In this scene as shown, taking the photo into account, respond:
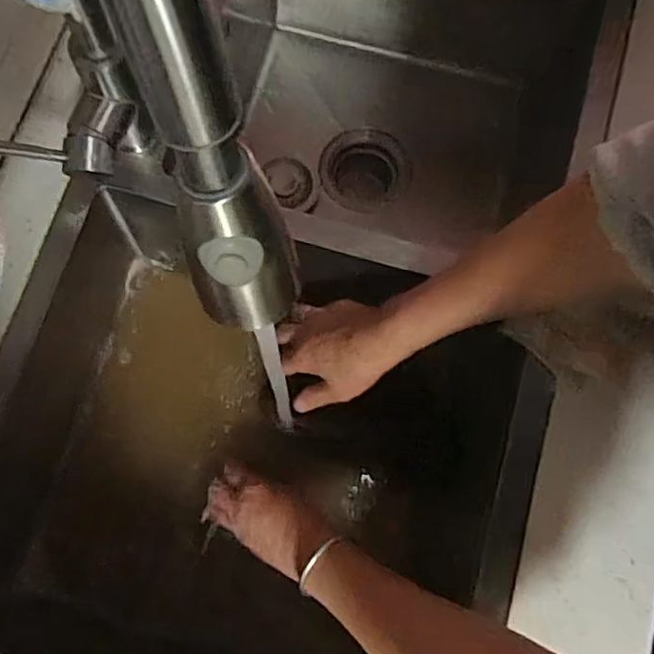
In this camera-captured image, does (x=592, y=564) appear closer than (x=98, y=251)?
Yes

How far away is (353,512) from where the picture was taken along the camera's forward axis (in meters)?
0.603

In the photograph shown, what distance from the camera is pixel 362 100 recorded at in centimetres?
78.8

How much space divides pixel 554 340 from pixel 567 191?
0.408ft

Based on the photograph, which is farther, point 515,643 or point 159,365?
point 159,365

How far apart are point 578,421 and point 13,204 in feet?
1.622

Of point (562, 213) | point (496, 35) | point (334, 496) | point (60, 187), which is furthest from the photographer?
point (496, 35)

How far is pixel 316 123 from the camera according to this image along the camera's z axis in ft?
2.570

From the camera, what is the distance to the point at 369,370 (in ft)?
1.645

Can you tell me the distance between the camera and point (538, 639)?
1.401 ft

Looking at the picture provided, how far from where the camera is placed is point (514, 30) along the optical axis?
0.786 metres

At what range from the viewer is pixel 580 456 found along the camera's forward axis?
479 mm

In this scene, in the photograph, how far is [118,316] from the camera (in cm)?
63.6

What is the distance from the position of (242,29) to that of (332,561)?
2.249ft

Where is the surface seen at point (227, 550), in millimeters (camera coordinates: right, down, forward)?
(-108, 240, 612)

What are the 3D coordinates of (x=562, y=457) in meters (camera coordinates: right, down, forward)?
(0.179, 0.103, 0.478)

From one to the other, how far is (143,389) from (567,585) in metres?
0.447

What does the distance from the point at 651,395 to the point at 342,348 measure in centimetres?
23.9

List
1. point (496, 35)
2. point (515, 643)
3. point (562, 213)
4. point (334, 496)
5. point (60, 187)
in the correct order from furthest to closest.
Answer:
point (496, 35) → point (334, 496) → point (60, 187) → point (562, 213) → point (515, 643)

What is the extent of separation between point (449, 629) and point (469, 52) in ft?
2.380

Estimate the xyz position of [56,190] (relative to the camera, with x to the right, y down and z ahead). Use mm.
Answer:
(-238, -119, 500)

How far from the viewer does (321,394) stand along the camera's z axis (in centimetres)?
54.2

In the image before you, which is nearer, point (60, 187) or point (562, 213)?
point (562, 213)
